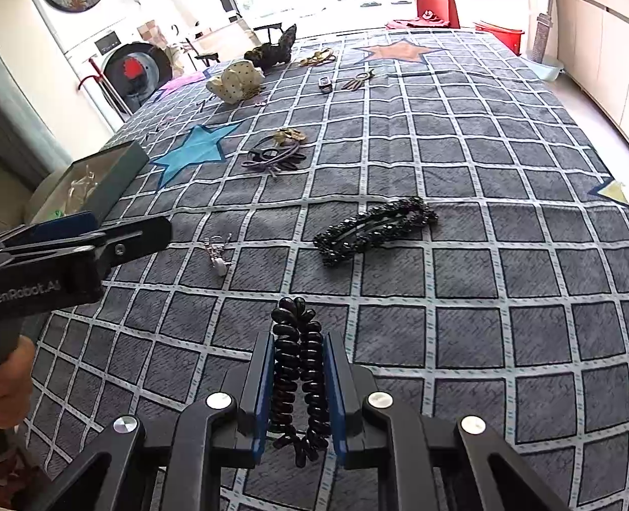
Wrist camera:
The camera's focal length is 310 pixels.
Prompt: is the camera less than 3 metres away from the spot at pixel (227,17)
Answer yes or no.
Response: Yes.

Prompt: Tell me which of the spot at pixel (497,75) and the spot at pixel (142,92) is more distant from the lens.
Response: spot at pixel (142,92)

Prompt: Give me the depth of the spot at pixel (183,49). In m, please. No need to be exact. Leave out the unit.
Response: 1.5

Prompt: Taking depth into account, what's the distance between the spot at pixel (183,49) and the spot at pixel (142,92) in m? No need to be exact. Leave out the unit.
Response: 0.4

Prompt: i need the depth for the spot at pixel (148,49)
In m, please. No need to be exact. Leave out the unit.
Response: 1.4

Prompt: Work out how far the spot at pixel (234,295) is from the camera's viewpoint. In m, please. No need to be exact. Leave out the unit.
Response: 0.2

